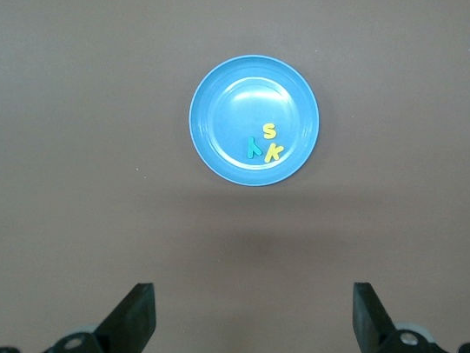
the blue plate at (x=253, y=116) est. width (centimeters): 19.6
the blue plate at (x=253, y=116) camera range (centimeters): 52.8
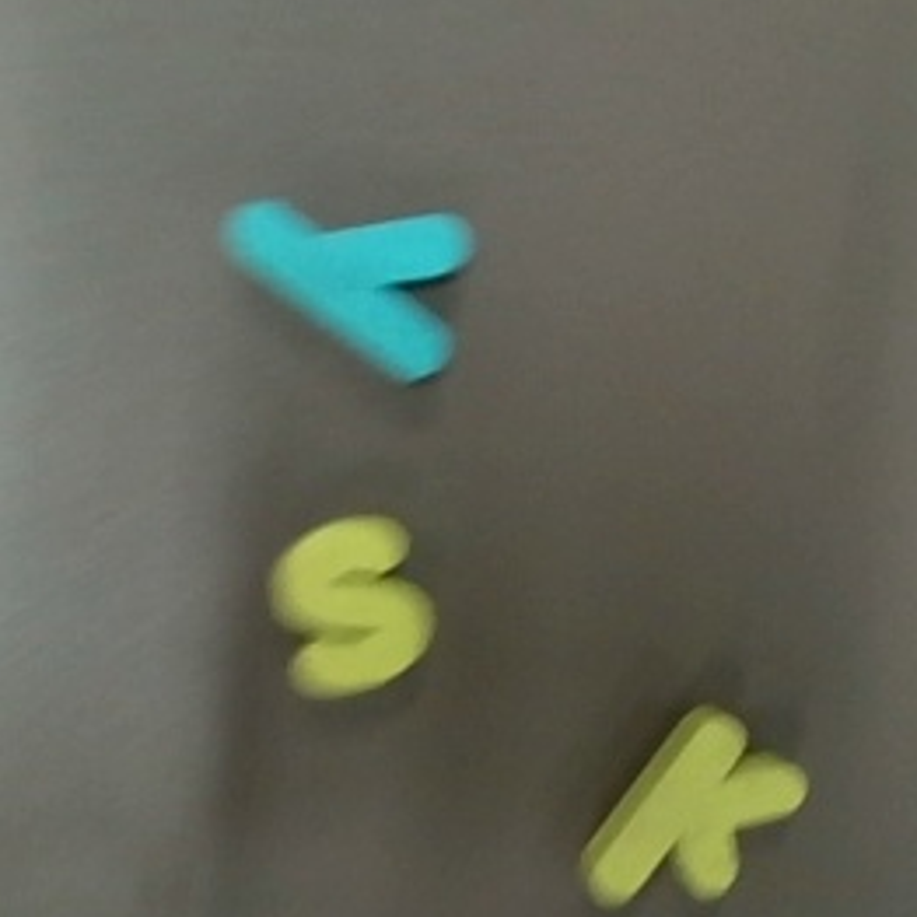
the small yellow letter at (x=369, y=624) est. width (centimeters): 2.0
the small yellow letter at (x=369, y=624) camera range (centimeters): 20.2
